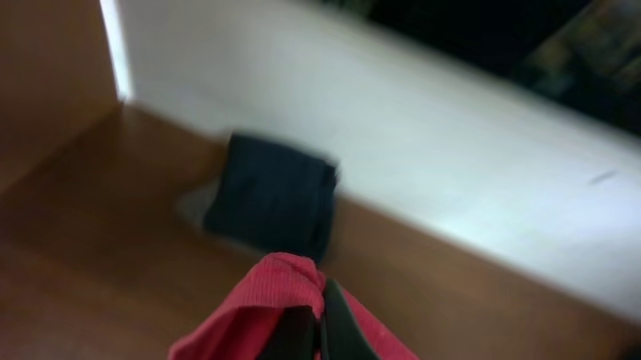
Question: How far is the surface at (x=331, y=128) from where the picture was taken (millimeters)?
Answer: around 729 millimeters

Question: Distance of the surface at (x=18, y=159) from camera < 1000 millimeters? (Y/N)
Answer: Y

Question: Depth reading at the surface at (x=29, y=291) (millimeters)?
Answer: around 516 millimeters

Question: Estimate how far the surface at (x=375, y=32) lies from the surface at (x=373, y=243) in the physical scene. [millimeters]
Answer: around 455 millimeters

